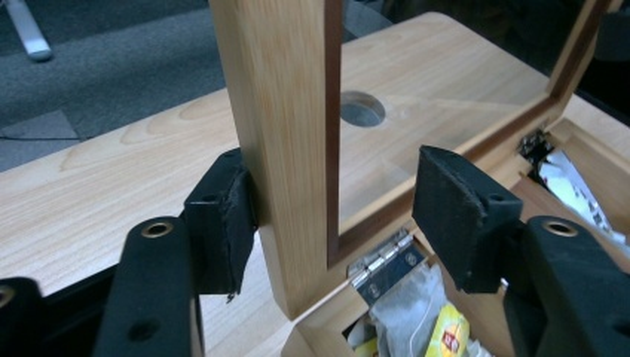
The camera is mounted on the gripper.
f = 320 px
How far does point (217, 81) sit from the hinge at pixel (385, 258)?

1.239 m.

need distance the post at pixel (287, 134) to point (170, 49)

1.444 m.

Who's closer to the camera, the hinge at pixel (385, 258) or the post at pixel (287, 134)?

The post.

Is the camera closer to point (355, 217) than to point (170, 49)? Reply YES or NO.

YES.

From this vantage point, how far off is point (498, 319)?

0.141 m.

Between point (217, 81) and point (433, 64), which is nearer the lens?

Point (433, 64).

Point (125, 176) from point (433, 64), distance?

0.330 m.

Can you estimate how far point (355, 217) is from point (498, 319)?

0.080 m.

